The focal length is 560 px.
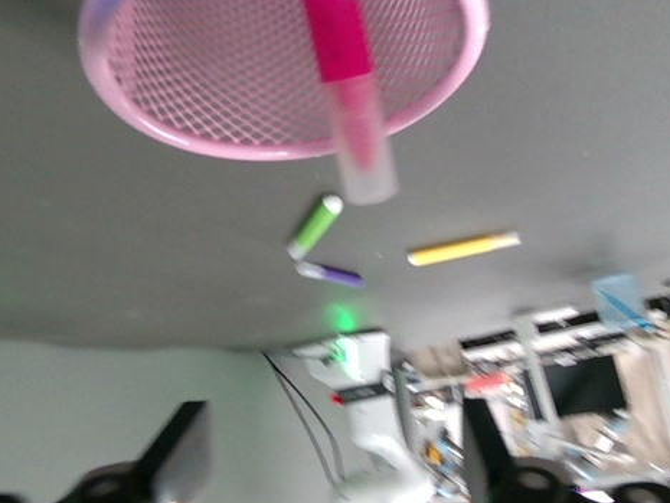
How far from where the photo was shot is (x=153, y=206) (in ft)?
1.382

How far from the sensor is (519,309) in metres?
1.261

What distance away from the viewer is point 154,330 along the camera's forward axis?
855mm

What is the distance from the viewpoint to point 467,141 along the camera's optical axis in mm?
393

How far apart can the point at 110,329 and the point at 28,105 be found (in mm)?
563

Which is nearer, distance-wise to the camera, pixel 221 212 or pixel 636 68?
pixel 636 68

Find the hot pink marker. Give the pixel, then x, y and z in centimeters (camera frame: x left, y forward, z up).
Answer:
[336,56], at (0.0, 13.1, 4.6)

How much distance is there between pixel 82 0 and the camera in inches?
8.78

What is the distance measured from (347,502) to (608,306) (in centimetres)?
62.9

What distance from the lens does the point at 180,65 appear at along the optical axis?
15.1 cm

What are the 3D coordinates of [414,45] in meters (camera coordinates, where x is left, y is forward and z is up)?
(-0.022, 0.150, 0.056)

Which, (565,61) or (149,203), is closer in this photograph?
(565,61)

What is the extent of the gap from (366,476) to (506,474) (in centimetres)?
107.1

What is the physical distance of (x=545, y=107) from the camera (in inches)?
14.13

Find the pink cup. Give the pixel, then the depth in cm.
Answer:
(196, 56), 15.5 cm

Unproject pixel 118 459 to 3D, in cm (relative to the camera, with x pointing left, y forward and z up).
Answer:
(32.7, 87.8, -31.5)

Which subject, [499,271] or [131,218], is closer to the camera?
[131,218]

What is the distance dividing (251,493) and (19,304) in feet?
2.231

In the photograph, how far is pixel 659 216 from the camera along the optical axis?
66.5 cm
